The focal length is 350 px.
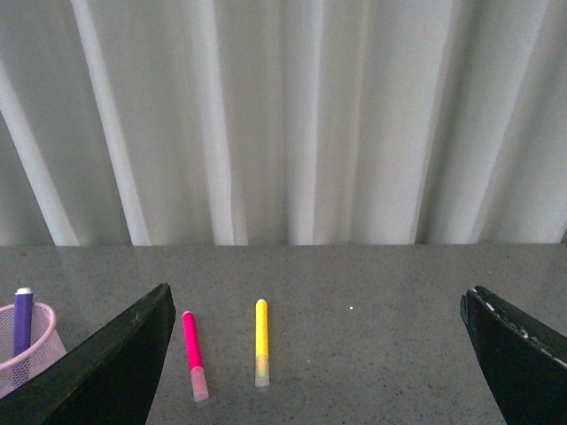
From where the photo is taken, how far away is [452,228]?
0.67m

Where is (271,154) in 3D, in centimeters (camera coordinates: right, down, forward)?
(-2.2, -11.0, 62.4)

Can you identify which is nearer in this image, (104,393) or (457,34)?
(104,393)

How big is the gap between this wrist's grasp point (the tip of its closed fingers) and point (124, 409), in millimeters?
53

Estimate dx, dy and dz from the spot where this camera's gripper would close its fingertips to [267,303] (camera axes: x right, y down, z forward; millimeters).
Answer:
(-32, 104, 416)

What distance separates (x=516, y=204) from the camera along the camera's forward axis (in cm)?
65.0

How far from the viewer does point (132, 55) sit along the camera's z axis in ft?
1.65

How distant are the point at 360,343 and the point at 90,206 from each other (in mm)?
527

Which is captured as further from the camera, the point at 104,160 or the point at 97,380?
the point at 104,160

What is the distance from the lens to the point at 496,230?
2.260ft

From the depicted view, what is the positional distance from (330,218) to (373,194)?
89mm

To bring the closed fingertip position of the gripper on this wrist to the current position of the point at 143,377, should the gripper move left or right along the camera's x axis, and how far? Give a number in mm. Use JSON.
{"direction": "left", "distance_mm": 42}

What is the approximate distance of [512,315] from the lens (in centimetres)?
8.2

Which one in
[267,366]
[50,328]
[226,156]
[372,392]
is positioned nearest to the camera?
[50,328]

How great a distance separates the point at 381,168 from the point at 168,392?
0.47m

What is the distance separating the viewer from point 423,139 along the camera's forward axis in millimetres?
558

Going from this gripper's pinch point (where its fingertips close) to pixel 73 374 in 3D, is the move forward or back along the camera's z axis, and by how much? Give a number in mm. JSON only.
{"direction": "back", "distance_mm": 35}

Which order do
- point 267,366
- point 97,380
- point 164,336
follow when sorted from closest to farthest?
1. point 97,380
2. point 164,336
3. point 267,366

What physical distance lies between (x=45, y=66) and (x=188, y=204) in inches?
12.10

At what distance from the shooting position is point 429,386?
1.291 ft

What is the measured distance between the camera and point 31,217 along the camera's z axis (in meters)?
0.67

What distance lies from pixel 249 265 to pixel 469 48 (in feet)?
1.59

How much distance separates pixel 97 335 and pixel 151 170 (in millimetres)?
557

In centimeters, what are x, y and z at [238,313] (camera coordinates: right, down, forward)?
(-6.4, 13.7, 49.6)

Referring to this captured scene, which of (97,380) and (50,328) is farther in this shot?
(50,328)

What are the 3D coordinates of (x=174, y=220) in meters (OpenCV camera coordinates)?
(-0.207, 0.008, 0.666)

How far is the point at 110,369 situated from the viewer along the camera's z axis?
0.07 metres
